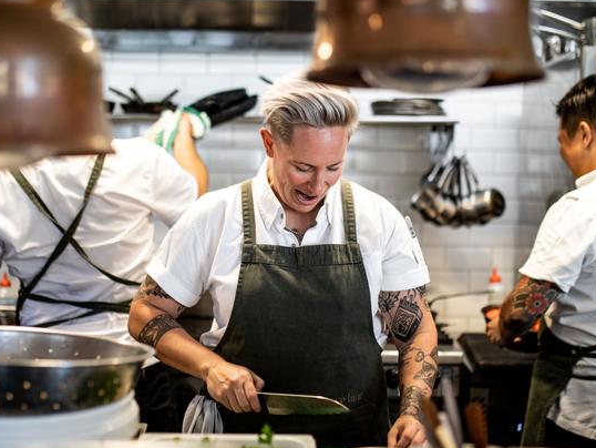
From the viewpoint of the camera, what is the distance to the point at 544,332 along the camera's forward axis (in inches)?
121

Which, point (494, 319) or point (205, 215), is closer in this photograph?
point (205, 215)

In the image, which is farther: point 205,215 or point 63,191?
point 63,191

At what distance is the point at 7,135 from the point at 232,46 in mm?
3643

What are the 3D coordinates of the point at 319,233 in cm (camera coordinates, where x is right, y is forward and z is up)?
(7, 245, -3)

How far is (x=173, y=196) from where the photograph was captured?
10.6 ft

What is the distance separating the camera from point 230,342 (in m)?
2.35

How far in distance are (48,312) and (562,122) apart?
7.41ft

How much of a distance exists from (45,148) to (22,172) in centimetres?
205

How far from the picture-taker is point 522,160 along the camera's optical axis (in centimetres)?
474

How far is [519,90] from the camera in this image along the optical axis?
4.76 metres

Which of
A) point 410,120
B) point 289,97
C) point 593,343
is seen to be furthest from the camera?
point 410,120

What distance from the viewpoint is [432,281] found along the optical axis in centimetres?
479

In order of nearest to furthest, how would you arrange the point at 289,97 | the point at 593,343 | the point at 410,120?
the point at 289,97 → the point at 593,343 → the point at 410,120

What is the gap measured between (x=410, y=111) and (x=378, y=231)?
6.12 feet

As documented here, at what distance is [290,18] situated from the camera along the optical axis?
3.89 meters

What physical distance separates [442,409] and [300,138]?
2361mm

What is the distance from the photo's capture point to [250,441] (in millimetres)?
1670

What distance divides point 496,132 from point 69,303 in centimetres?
287

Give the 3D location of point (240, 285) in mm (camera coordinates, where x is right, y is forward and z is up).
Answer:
(-177, 2351, -191)

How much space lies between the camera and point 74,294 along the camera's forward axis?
3.15 m

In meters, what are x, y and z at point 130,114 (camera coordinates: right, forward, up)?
(-0.96, 4.32, 0.62)
